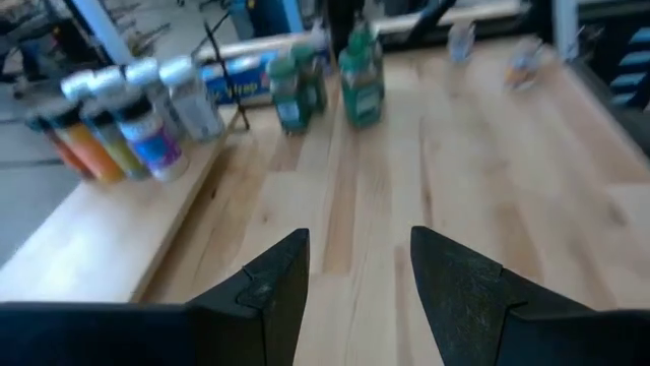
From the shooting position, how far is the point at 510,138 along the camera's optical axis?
1.380ft

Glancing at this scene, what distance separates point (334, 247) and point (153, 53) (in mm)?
3834

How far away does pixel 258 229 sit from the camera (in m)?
0.397

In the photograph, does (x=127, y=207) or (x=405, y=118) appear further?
(x=405, y=118)

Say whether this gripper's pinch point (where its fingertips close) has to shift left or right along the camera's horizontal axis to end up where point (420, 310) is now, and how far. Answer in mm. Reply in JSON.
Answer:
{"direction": "right", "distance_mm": 73}

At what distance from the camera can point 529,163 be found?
1.265 feet

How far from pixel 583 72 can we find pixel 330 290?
0.491 m

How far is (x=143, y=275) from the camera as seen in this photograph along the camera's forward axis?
0.327 m

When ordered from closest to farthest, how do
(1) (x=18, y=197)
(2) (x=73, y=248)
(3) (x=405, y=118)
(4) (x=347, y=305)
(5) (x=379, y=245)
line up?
(4) (x=347, y=305)
(5) (x=379, y=245)
(2) (x=73, y=248)
(3) (x=405, y=118)
(1) (x=18, y=197)

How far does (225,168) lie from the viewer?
495 millimetres

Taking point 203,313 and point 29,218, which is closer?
point 203,313

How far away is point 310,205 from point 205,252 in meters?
0.135

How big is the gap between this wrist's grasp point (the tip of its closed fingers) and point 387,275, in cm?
22.8

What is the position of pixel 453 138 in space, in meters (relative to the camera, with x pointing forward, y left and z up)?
(0.441, -0.170, 0.063)

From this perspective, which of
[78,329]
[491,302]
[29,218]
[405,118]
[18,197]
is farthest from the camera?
[18,197]

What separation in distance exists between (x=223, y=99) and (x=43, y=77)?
3.917 meters

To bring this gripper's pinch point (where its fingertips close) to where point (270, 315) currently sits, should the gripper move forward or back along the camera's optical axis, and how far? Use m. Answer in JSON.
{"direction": "back", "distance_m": 0.047}

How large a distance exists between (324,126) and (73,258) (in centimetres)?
36.5

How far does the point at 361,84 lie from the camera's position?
17.48 inches

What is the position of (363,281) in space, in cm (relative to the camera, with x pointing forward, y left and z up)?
(32.2, -3.5, -9.3)

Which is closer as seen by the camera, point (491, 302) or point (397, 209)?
point (491, 302)

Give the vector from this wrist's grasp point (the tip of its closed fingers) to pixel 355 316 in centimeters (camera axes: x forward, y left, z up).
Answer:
(18.9, -1.6, -10.0)

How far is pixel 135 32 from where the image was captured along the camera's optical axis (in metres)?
4.036

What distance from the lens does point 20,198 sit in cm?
201.4

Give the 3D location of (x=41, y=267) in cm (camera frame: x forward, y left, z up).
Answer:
(35.9, 31.5, -9.0)

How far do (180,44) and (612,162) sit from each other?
390.7 cm

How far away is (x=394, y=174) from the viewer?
1.366ft
